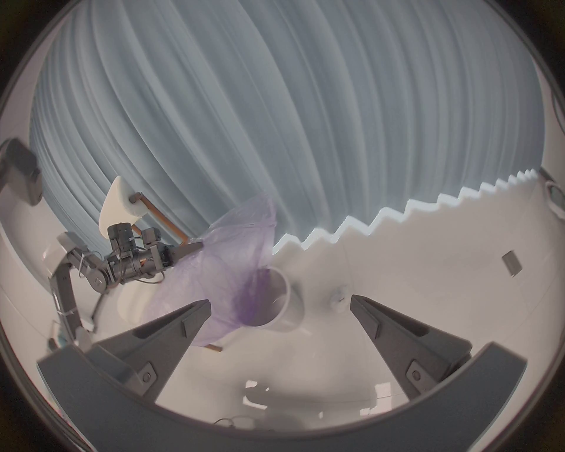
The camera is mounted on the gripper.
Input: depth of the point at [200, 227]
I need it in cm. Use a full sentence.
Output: Relative to the camera, the point at [200, 227] sits at a depth of 84.4 centimeters.
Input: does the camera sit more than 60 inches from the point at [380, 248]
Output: nope
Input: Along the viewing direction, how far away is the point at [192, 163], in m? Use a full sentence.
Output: The estimated depth of the point at [192, 163] from the camera is 0.605 meters.
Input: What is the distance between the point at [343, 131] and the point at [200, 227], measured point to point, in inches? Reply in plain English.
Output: Straight-line distance, the point at [343, 131] to the point at [200, 227]: 34.1 inches.
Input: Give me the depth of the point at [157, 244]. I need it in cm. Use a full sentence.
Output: Seen from the camera, the point at [157, 244] lies at a depth of 24.8 centimeters.
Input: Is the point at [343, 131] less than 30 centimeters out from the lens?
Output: nope
